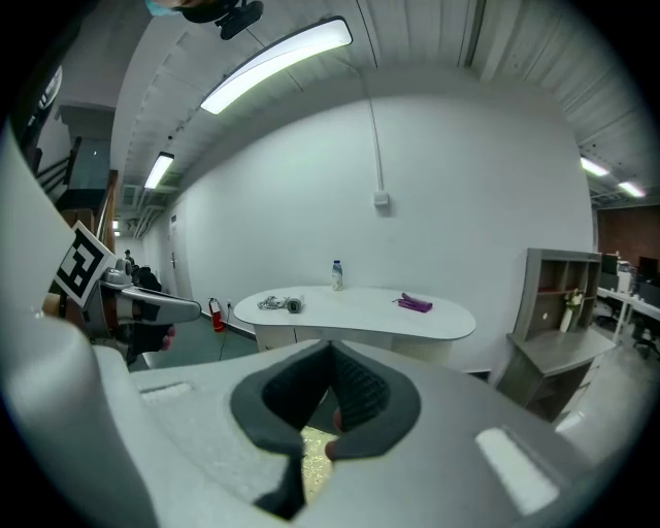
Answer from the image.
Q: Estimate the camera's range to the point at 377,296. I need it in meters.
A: 0.867
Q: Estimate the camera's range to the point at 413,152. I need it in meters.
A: 0.831
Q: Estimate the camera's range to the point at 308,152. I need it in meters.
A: 1.100
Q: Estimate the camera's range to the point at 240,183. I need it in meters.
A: 1.437
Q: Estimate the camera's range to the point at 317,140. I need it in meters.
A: 1.059
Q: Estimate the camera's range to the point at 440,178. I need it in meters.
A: 0.796
